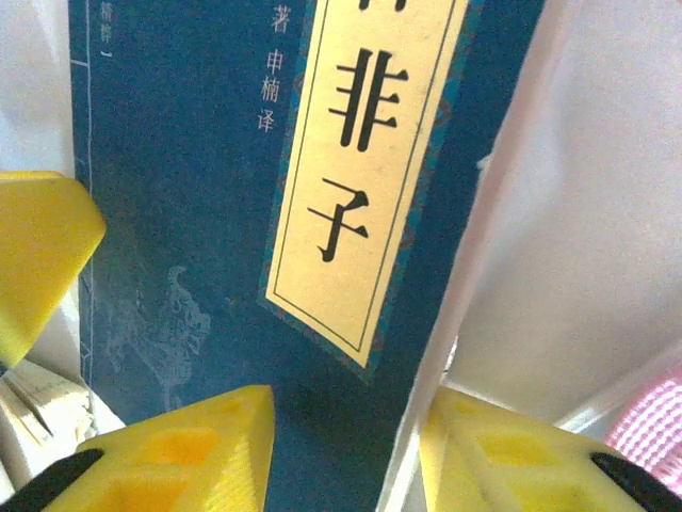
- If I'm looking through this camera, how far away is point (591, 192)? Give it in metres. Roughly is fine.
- 0.08 m
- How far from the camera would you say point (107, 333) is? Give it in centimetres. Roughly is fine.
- 15 cm
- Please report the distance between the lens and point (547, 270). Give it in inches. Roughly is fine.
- 3 in
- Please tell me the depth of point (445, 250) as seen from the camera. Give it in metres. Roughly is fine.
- 0.07 m
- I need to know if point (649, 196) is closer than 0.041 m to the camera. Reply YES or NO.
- NO
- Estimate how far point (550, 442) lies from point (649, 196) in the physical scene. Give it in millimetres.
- 45 mm
